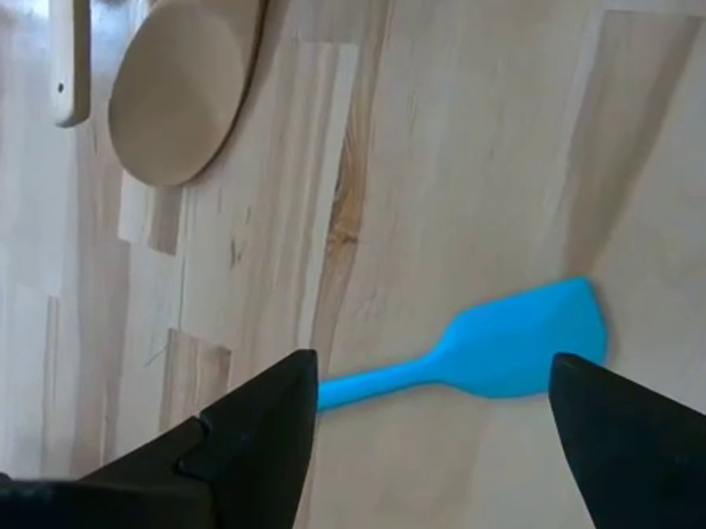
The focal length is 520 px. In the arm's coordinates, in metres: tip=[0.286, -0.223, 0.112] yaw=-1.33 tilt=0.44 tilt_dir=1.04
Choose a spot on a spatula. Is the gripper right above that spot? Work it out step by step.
Spatula: pixel (523, 341)
Where the gripper would land: (492, 325)
Gap right in the image ~ 0.012 m
Gap up in the image ~ -0.005 m
Image right, in the arm's axes = (cos(yaw), sin(yaw)) = (cos(-1.33), sin(-1.33)) = (0.238, -0.971)
Image up, in the arm's axes = (-sin(yaw), cos(yaw)) = (0.971, 0.238)
Move = gap right * image right + gap up * image up = 0.012 * (0.238, -0.971) + (-0.005) * (0.971, 0.238) = (-0.002, -0.013) m
New position = tip + move = (0.286, -0.223) + (-0.002, -0.013) = (0.284, -0.236) m
Distance to move = sqrt((-0.002)**2 + (-0.013)**2) = 0.013 m
Lined up (within 0.02 m)? 0.013 < 0.02, so yes
